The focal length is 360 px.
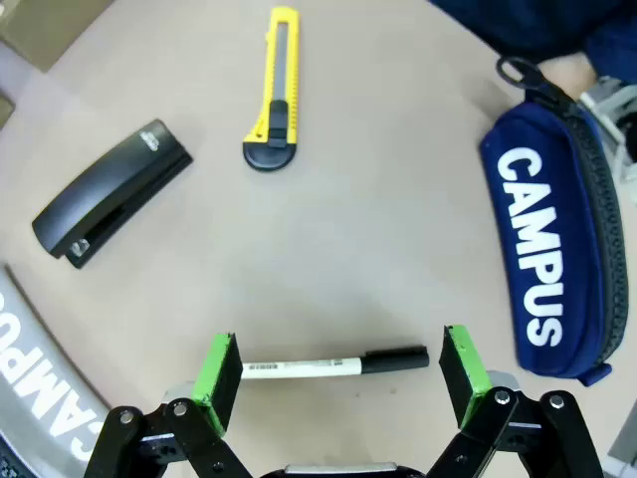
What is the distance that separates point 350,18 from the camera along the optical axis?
274 mm

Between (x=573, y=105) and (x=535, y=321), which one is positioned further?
(x=535, y=321)

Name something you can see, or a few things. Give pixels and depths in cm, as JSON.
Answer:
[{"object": "marker", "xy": [300, 365], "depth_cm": 23.4}, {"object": "navy case", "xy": [552, 259], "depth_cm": 23.1}]

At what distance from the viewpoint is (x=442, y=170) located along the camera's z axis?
26.7cm

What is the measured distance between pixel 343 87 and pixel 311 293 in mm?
160

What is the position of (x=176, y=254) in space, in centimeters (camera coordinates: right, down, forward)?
(-9.8, 0.5, 23.9)

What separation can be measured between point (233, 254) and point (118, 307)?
0.093 m

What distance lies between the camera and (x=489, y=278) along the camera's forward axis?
0.263 meters

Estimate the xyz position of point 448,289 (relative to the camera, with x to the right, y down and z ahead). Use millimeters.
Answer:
(97, 32, 258)

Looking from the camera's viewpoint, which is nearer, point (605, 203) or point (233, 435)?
point (605, 203)

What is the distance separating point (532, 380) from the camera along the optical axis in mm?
257

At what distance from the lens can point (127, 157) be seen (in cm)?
20.6

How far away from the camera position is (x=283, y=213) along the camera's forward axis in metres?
0.251

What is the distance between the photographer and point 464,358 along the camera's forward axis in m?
0.112

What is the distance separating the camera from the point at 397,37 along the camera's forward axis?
27.7cm

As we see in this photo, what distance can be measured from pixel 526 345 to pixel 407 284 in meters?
0.114

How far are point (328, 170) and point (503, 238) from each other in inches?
5.85

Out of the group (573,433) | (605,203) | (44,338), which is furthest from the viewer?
(44,338)
